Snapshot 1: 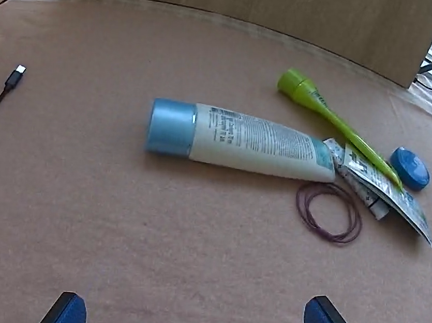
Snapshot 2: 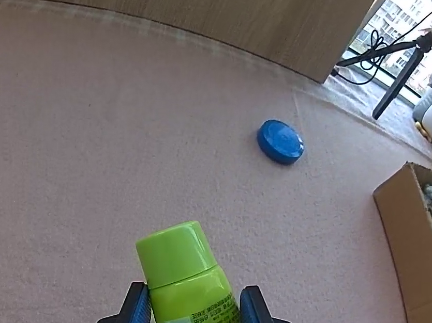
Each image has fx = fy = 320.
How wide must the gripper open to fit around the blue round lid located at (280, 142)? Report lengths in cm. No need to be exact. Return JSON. {"value_cm": 5}
